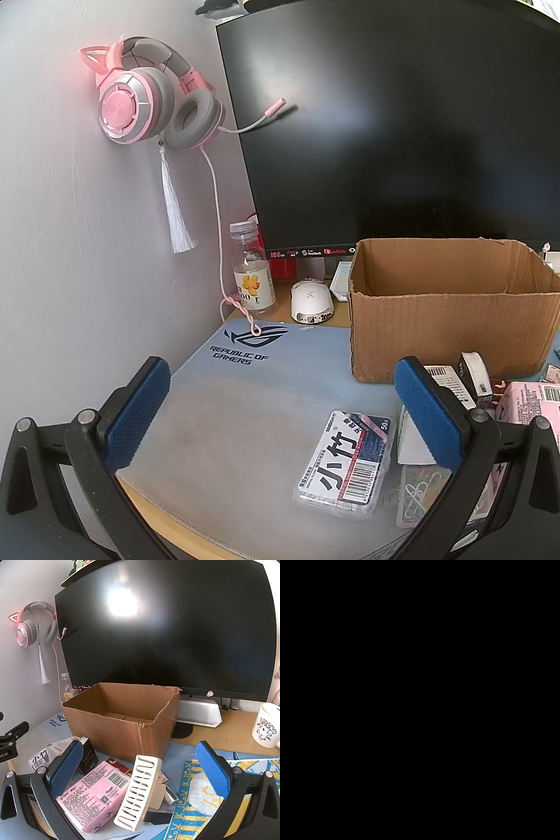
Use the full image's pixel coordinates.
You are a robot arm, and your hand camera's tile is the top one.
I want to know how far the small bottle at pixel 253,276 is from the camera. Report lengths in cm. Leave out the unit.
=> 38.4
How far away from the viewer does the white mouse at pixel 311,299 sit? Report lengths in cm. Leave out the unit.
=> 37.9
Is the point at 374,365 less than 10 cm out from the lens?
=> No
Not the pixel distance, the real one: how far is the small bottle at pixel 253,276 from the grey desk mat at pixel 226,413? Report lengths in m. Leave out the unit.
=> 0.201
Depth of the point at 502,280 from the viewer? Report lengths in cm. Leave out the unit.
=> 27.4
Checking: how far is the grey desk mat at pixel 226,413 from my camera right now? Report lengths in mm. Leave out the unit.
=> 241
